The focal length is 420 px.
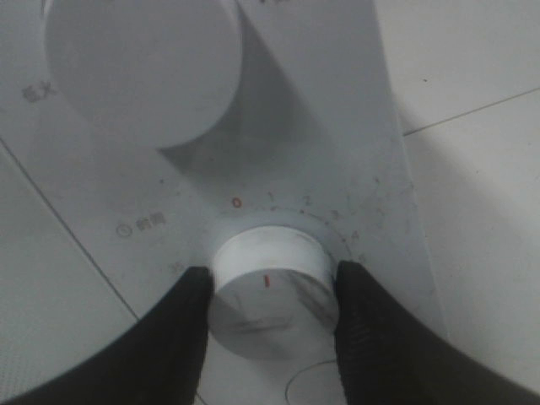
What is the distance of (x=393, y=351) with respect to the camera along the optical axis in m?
0.07

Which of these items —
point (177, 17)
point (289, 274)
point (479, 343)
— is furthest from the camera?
point (479, 343)

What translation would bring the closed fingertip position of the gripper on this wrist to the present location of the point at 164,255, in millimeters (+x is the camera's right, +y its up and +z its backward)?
(-31, 11, -3)

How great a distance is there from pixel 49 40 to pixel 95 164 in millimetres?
37

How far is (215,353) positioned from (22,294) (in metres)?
0.06

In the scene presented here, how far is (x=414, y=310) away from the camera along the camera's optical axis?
14.2 centimetres

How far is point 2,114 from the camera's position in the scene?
0.10 metres

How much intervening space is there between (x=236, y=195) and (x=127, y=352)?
5.1 centimetres

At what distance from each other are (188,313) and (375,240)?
0.202 feet

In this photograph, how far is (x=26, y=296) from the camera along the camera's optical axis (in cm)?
13.0

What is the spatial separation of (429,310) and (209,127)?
101 mm

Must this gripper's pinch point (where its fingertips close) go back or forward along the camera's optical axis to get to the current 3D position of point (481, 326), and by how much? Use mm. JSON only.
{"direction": "forward", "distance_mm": 85}

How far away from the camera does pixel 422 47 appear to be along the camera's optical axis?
0.53 m

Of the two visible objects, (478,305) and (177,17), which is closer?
(177,17)

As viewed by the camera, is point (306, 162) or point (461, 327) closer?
point (306, 162)

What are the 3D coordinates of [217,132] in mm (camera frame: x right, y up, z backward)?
(-13, 13, -105)

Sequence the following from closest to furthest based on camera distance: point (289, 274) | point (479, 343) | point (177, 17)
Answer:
point (177, 17)
point (289, 274)
point (479, 343)

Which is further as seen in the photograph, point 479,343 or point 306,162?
point 479,343

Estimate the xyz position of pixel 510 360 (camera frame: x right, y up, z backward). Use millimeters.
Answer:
(106, -77, -187)

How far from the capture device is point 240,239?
11.8cm

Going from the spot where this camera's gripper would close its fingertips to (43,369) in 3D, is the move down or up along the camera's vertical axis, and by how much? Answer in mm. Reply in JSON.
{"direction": "down", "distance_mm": 32}

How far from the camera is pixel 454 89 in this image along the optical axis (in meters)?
0.41

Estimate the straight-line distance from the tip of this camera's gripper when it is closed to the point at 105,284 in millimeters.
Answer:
51

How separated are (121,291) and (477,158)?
275mm

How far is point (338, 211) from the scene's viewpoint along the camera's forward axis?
119mm

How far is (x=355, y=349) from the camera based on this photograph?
0.10m

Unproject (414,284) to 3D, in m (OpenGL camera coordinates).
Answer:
(0.046, -0.032, -0.136)
